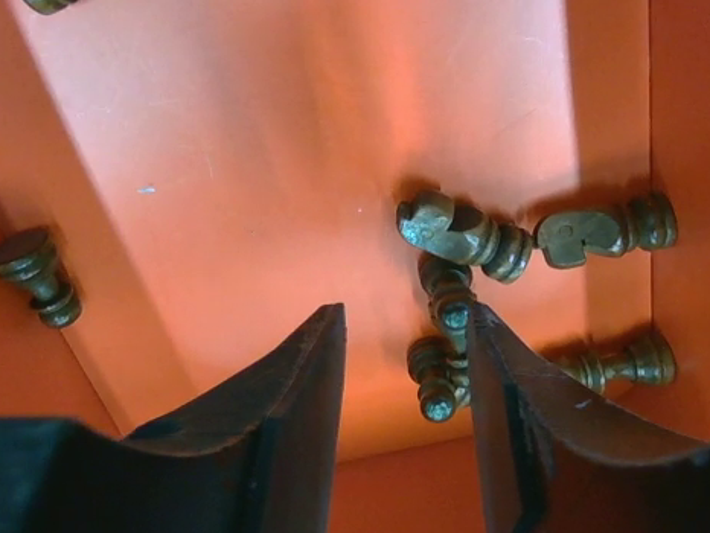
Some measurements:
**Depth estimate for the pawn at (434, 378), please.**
Roughly 7 inches.

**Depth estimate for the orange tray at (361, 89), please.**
Roughly 6 inches.

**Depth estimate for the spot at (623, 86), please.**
Roughly 6 inches.

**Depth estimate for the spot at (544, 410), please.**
Roughly 3 inches.

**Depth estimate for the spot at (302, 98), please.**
Roughly 6 inches.

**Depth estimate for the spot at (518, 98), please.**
Roughly 6 inches.

